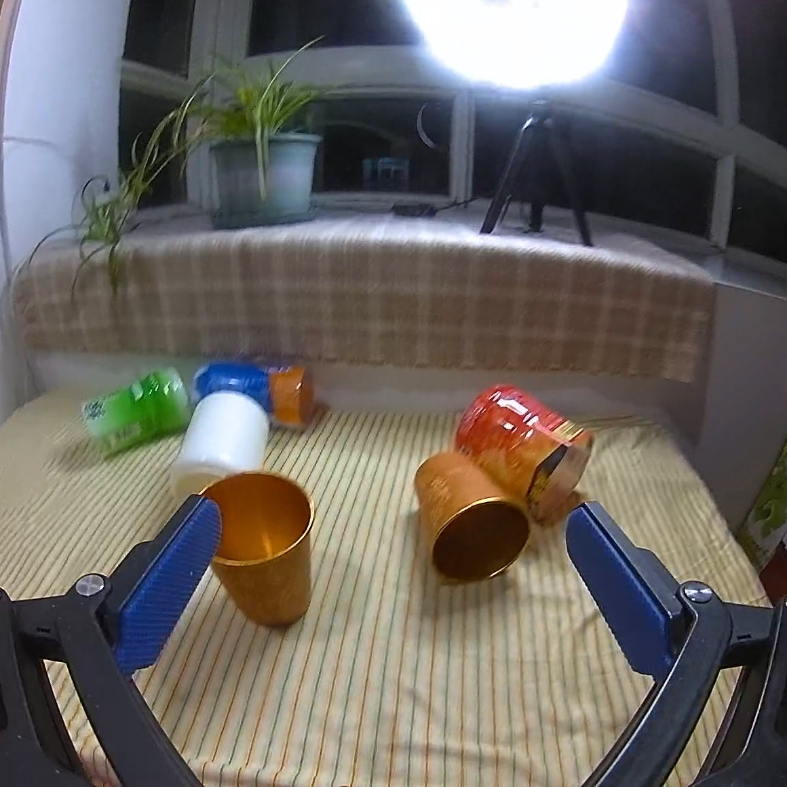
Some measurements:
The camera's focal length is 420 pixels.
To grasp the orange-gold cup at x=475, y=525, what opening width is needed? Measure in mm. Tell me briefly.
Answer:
Around 67 millimeters, I'd say.
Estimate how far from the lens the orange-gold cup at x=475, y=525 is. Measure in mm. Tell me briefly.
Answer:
That's 293 millimeters.
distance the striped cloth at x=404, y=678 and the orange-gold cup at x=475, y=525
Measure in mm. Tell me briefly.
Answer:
Around 128 millimeters.
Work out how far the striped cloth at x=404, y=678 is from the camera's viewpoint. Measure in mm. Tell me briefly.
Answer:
Looks like 197 millimeters.
